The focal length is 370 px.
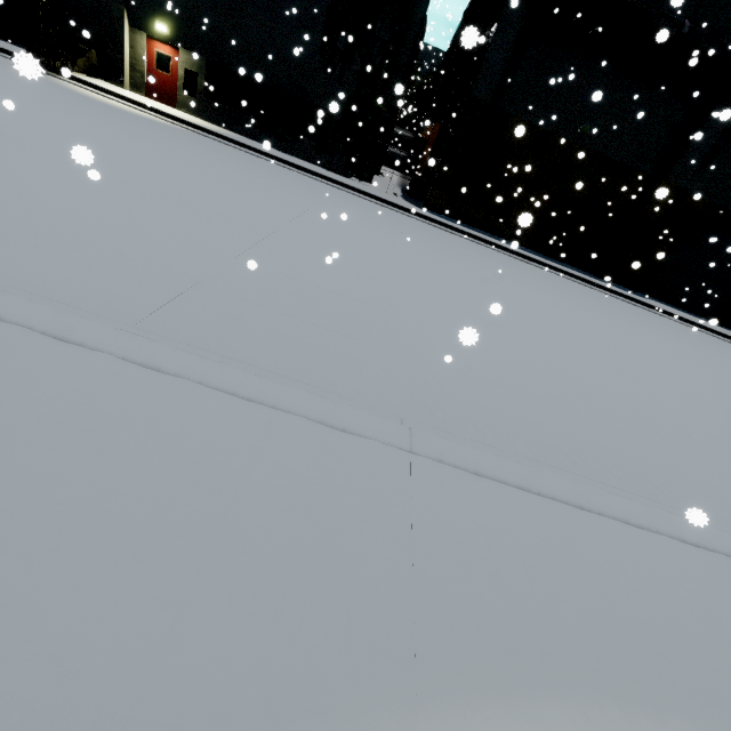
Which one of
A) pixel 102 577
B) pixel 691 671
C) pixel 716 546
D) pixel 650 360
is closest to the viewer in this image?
pixel 102 577

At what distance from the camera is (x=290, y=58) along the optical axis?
16203 mm

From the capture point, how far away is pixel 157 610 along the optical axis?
1759 mm

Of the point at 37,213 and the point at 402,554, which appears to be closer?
the point at 402,554

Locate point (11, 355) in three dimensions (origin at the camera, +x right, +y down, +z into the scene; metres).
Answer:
(-2.59, -0.07, 2.67)

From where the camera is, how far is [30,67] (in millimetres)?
2768

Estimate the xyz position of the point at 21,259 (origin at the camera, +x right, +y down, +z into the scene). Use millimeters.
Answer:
(-3887, -1192, 4125)

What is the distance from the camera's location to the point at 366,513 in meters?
2.60

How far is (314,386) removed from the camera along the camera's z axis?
389cm

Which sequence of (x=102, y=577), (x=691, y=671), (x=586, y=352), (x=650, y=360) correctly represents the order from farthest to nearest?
1. (x=650, y=360)
2. (x=586, y=352)
3. (x=691, y=671)
4. (x=102, y=577)

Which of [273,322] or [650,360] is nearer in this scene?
[273,322]

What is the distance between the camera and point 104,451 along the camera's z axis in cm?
231

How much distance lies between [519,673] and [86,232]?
6.78 m

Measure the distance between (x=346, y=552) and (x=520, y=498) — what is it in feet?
5.81

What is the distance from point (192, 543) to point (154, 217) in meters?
6.31

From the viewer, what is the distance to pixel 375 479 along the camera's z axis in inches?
113

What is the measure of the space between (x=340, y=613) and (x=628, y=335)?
1321 cm

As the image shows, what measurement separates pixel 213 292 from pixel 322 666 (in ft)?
14.4

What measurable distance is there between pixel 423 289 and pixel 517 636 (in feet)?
22.7

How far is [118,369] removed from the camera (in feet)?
9.55

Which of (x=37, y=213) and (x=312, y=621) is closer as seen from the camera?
(x=312, y=621)

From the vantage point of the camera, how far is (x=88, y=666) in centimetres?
153

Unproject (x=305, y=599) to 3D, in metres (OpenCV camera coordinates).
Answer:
(-0.33, 1.29, 2.02)
